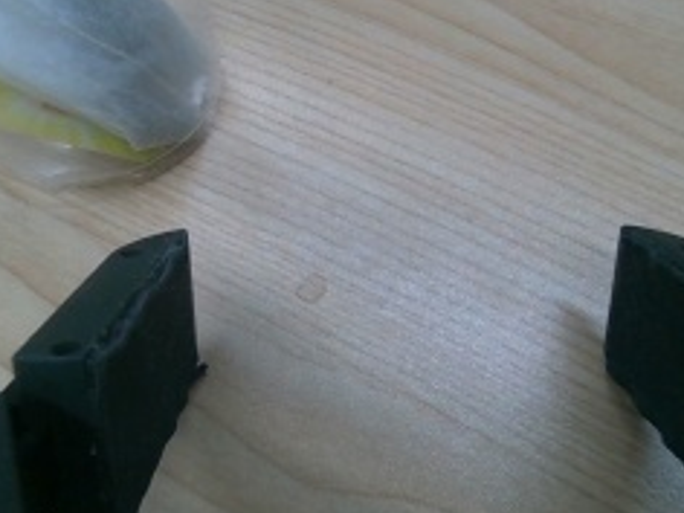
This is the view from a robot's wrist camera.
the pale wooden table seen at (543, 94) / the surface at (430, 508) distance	8.8 cm
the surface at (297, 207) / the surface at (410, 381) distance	3.9 cm
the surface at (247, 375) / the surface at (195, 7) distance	9.0 cm
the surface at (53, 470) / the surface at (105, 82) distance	6.6 cm
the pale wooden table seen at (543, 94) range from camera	13.5 cm
